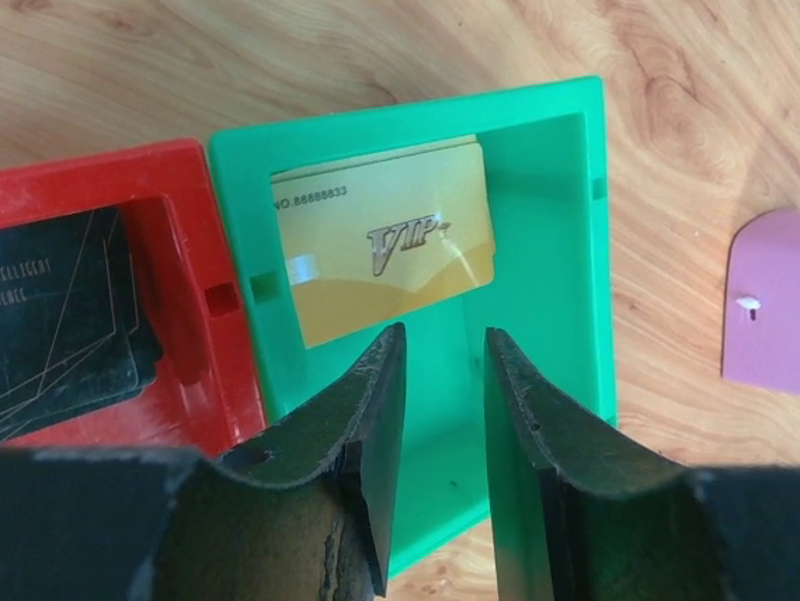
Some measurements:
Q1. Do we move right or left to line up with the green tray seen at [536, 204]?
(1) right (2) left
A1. (1) right

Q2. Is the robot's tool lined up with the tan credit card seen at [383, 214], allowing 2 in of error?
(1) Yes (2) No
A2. (1) Yes

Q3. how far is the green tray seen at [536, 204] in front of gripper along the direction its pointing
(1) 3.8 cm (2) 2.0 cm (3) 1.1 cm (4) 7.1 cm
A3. (4) 7.1 cm

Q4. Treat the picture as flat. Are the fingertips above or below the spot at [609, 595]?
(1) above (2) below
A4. (1) above

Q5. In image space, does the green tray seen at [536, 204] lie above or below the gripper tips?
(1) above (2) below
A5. (1) above

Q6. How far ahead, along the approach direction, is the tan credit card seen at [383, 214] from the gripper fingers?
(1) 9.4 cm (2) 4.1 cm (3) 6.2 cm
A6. (3) 6.2 cm

